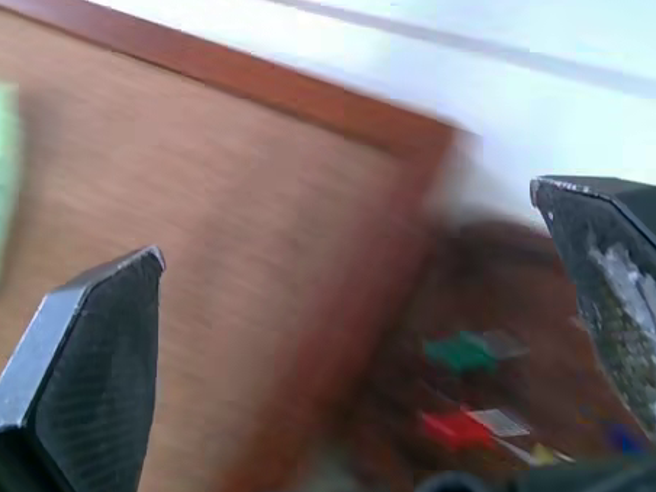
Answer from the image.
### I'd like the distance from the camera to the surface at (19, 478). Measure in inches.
Its depth is about 2.4 inches.

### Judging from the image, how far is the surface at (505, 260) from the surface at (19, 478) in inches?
I'd say 5.4 inches.

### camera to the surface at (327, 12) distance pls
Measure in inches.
Approximately 8.6 inches.

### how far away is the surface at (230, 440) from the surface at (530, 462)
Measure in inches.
2.9 inches or so.

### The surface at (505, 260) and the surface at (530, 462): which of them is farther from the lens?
It's the surface at (505, 260).

